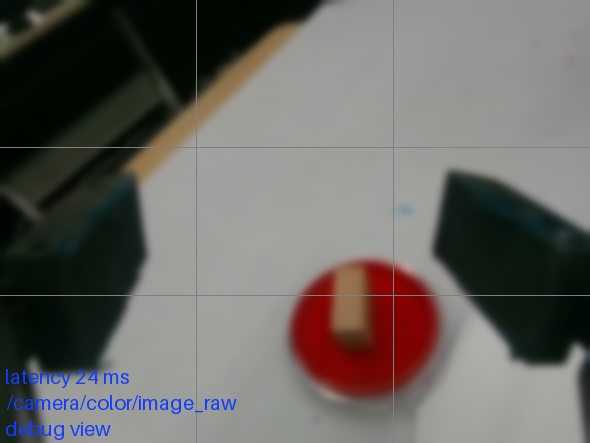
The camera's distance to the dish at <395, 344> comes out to 19.5 centimeters.
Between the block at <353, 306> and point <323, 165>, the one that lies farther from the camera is point <323, 165>.
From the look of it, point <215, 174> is 36.9 centimeters from the camera.
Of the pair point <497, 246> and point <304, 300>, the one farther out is point <304, 300>.
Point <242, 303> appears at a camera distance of 25.8 centimeters.
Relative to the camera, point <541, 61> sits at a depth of 32.0 centimeters.
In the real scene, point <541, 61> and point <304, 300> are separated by 26.6 centimeters, point to point.
